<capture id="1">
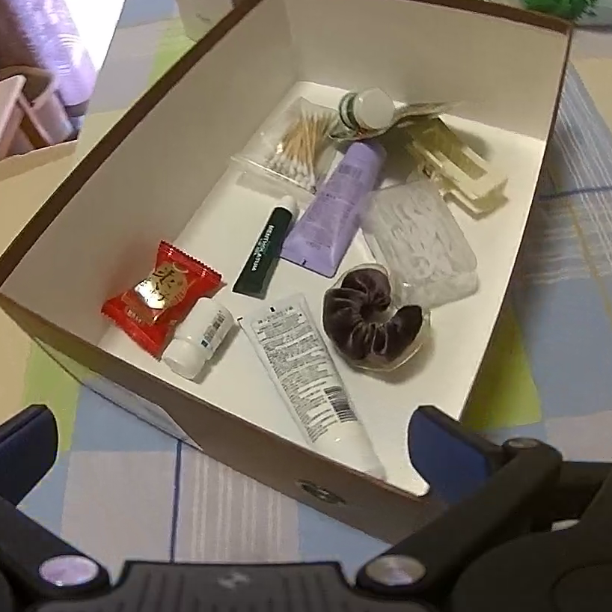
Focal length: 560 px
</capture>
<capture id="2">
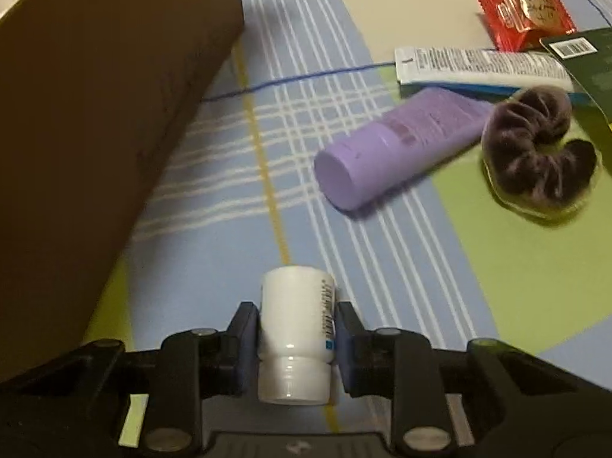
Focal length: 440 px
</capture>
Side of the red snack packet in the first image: left.
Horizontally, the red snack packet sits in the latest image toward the right.
